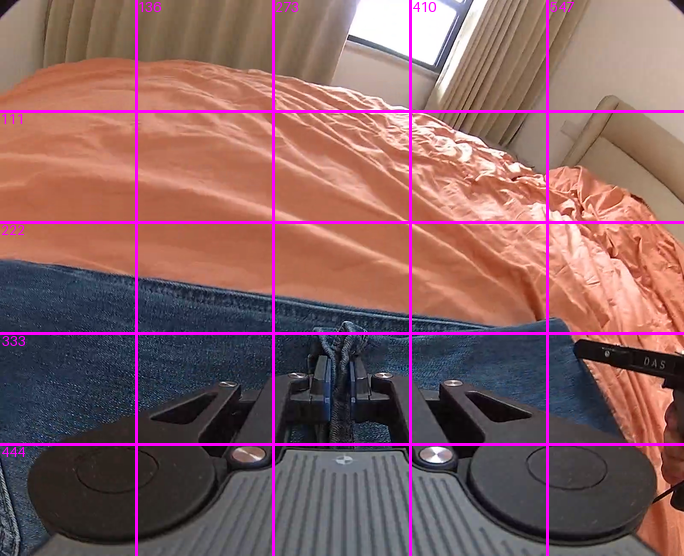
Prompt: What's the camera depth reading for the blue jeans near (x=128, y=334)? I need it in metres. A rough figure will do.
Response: Maybe 0.13 metres.

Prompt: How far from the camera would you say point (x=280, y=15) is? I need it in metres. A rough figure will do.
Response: Looks like 0.96 metres.

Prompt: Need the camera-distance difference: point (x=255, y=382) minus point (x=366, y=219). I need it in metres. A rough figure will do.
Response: My estimate is -0.14 metres.

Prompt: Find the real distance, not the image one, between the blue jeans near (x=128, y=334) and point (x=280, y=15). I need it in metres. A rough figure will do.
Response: Straight line: 1.42 metres.

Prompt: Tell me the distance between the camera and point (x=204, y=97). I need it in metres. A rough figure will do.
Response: I'd say 0.40 metres.

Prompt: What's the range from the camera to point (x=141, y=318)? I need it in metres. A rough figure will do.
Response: That's 0.14 metres.

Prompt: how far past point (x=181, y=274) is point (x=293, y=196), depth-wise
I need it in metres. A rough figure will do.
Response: Something like 0.10 metres.

